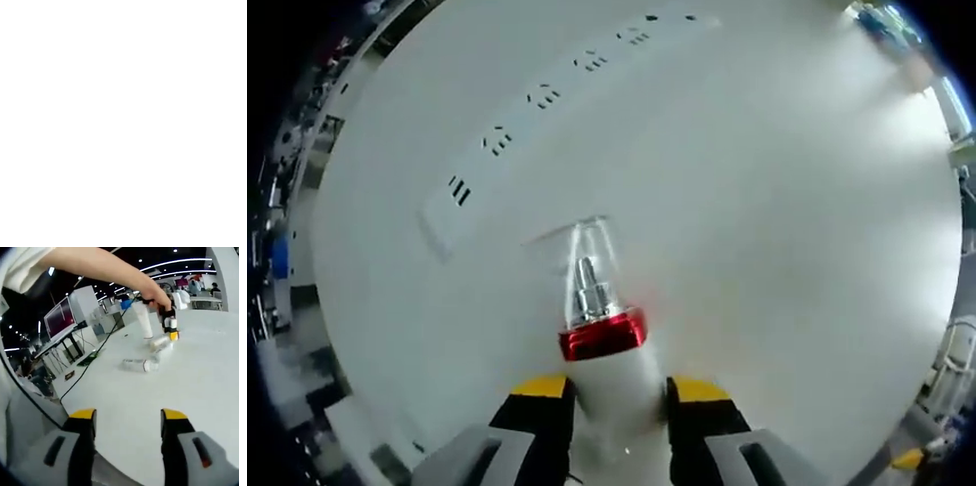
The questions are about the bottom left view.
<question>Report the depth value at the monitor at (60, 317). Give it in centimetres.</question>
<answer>65 centimeters</answer>
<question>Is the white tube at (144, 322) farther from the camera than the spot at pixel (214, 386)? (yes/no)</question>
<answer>Yes</answer>
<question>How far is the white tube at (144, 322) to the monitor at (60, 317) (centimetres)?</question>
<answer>66 centimeters</answer>
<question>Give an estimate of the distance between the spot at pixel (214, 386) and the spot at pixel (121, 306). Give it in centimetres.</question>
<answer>330 centimeters</answer>
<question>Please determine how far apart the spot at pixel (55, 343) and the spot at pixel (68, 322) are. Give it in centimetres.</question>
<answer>25 centimeters</answer>
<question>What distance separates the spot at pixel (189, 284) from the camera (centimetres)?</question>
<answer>230 centimeters</answer>
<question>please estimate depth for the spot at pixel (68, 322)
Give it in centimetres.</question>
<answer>65 centimeters</answer>
